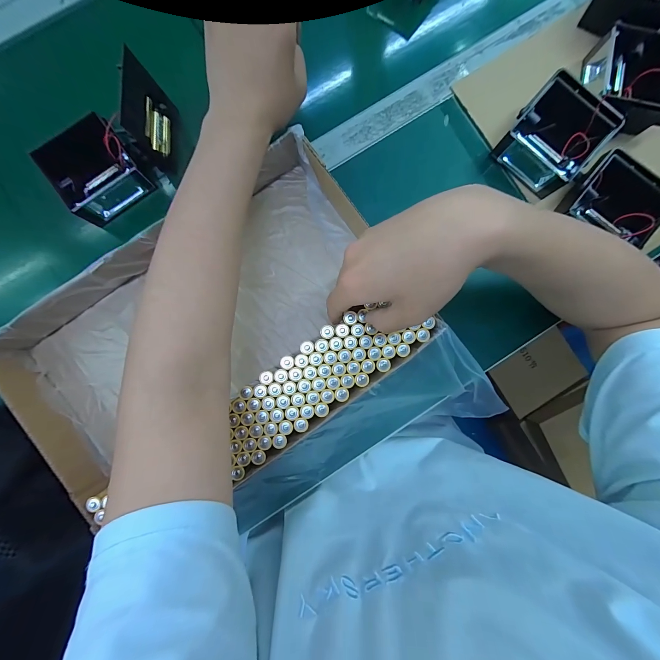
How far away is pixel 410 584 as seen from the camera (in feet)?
0.672

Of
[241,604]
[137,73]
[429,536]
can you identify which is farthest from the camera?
[137,73]

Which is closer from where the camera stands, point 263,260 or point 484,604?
point 484,604

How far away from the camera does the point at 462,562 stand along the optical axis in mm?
204

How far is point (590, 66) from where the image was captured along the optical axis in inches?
13.41

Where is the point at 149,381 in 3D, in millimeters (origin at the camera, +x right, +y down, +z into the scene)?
(-122, 35, 193)

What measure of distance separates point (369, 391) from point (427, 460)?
5.57 inches

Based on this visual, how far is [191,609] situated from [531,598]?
0.187 meters

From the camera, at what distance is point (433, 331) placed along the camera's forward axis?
283mm

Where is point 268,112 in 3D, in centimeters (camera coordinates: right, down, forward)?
(-5.7, -20.3, 26.7)

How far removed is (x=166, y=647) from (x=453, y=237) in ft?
0.826

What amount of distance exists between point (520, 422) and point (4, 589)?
1051 millimetres

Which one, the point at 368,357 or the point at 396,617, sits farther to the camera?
the point at 368,357

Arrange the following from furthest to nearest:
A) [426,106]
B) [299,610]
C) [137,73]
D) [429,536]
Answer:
1. [426,106]
2. [137,73]
3. [429,536]
4. [299,610]

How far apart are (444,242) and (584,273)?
12.9 cm

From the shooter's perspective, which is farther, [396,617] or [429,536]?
[429,536]

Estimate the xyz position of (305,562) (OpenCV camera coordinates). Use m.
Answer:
(-0.020, 0.194, 0.238)

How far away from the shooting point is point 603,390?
25.1cm

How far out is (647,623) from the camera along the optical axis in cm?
14.1

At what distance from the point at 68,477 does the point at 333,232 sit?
36.2 centimetres

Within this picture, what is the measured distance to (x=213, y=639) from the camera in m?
0.137

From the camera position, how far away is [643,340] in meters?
0.238

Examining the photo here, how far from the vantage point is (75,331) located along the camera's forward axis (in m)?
0.322
